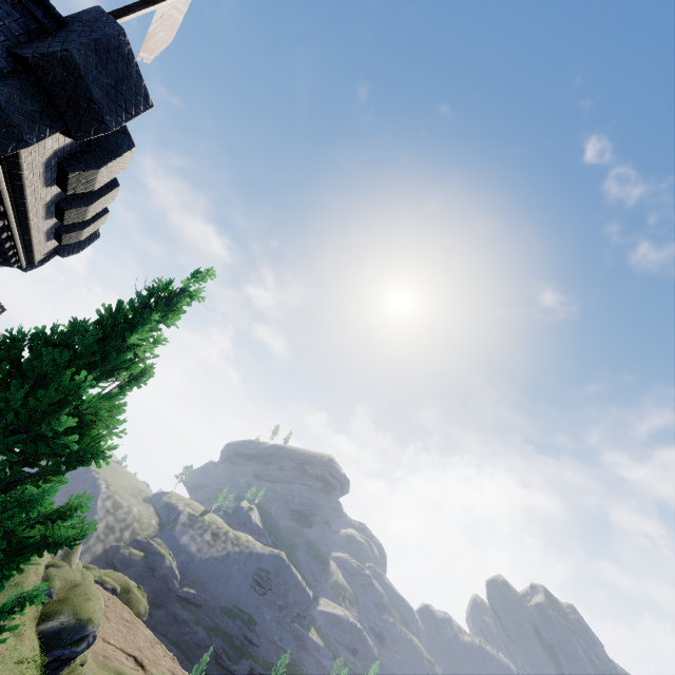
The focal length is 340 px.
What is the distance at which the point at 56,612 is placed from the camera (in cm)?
2866

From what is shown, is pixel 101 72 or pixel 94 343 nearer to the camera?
pixel 94 343

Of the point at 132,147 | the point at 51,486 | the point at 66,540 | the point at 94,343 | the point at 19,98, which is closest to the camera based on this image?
the point at 51,486

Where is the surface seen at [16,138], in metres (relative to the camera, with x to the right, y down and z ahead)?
(-5.58, -3.46, 5.87)

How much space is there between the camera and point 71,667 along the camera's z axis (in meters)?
28.6

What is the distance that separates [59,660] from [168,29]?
136 ft

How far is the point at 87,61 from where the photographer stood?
5.96m

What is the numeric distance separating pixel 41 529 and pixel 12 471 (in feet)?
2.48

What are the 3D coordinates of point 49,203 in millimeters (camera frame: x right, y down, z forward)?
(-7959, -3710, 9312)

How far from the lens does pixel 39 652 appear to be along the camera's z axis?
995 inches

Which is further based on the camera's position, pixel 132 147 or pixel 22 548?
pixel 132 147

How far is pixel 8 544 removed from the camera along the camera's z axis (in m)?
3.58

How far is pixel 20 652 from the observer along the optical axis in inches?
914

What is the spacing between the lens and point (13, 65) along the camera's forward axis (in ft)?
18.4

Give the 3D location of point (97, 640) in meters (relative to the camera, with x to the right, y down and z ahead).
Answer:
(-28.42, 35.91, 39.97)

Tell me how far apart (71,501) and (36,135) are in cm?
637

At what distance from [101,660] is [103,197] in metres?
50.3

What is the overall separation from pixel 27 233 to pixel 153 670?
190ft

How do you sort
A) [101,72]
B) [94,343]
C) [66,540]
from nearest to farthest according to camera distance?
[66,540]
[94,343]
[101,72]

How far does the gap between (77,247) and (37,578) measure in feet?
114

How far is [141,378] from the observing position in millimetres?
4973

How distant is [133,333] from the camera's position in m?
4.79

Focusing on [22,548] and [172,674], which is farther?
[172,674]
